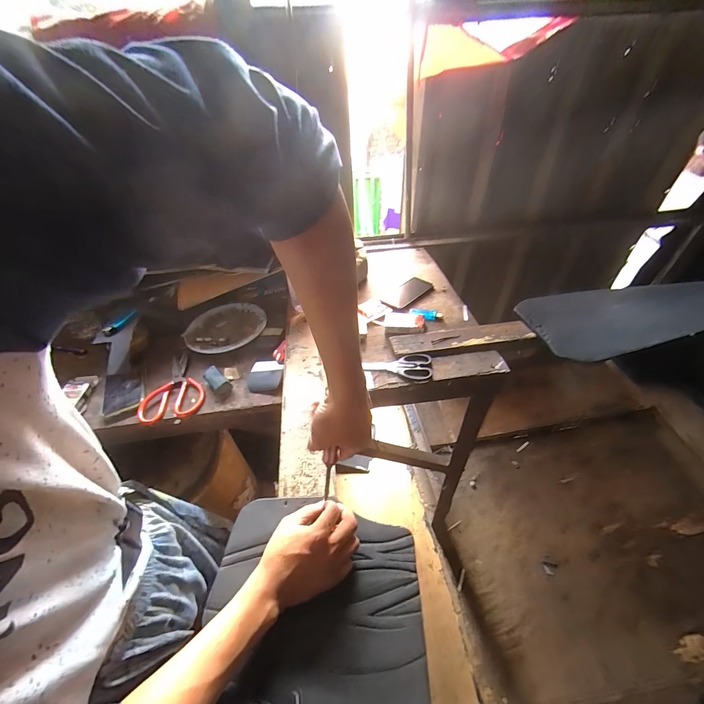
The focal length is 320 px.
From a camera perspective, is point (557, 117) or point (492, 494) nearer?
point (557, 117)

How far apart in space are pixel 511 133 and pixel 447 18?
1.200 feet

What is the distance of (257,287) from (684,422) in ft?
6.033

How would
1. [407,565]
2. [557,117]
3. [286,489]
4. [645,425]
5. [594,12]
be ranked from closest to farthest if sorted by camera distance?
[407,565] → [286,489] → [594,12] → [557,117] → [645,425]

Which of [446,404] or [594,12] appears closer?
[594,12]

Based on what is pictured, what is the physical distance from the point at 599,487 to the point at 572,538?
0.249 m

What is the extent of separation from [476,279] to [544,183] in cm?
39.3

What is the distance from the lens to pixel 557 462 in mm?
1308

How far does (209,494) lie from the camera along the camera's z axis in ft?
3.297

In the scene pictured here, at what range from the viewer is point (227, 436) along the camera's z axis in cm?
103.1

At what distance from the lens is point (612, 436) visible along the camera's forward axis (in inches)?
52.45

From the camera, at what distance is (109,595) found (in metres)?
0.286

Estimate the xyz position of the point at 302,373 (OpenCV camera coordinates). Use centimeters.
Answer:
(-10.1, 4.4, 65.2)

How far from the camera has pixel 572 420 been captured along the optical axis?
1.396 meters

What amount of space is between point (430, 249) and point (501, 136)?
0.395 metres

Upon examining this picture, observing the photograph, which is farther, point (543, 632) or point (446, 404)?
point (446, 404)

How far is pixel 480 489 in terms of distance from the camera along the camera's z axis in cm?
126.1

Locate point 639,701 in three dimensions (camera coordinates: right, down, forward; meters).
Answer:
(0.745, 0.908, 0.833)

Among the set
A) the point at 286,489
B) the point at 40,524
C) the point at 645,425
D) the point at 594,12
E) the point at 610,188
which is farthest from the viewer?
the point at 645,425

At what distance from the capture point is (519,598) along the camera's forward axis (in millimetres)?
1016

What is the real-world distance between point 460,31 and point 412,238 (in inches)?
20.48

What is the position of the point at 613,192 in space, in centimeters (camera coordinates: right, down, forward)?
(98.3, -59.8, 120.4)

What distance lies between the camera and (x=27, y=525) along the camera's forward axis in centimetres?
16.7
